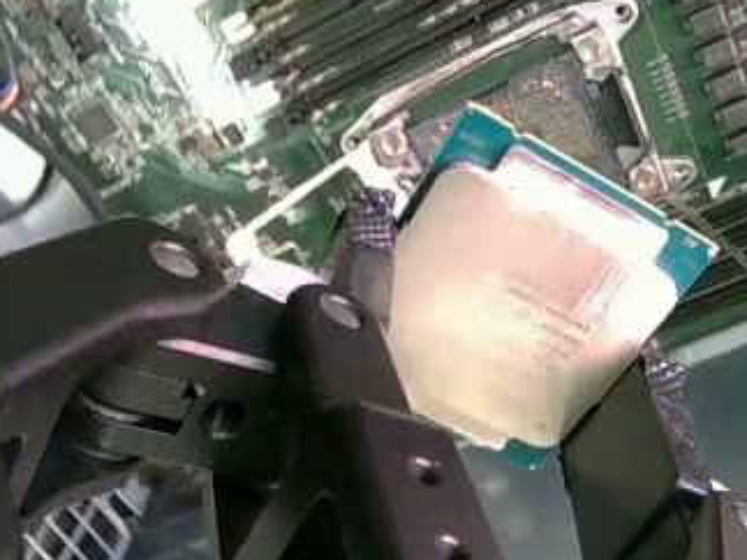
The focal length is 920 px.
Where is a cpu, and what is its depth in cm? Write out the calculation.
Position in the image: (537, 295)
Endpoints: (398, 229), (629, 362)
Span in the image = √((629 - 398)² + (362 - 229)²) = 267 px
True span ≈ 4.3 cm
Depth = focal length × true span / span in the image = 920 × 4.3 / 267 = 14.8 cm
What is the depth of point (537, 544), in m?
0.293
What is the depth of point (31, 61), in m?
0.295
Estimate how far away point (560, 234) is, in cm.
13.7
